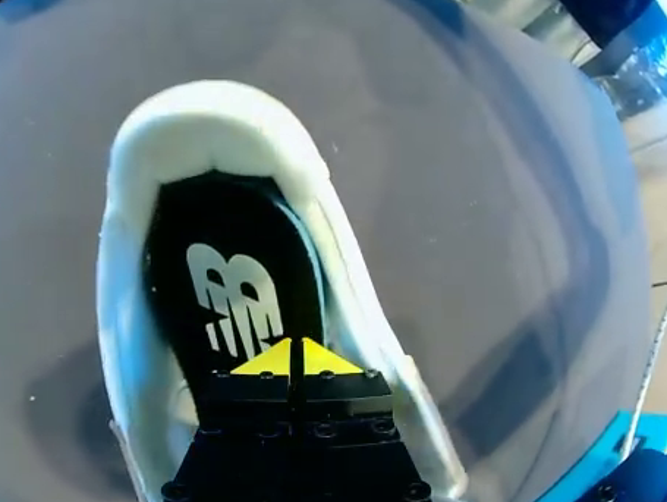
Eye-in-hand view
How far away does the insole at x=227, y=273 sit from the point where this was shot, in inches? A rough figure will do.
4
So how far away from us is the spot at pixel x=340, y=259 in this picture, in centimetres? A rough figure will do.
10
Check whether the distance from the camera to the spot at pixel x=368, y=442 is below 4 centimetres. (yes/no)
no
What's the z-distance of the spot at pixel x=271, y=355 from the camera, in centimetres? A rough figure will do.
10
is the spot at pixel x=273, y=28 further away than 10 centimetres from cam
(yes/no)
yes
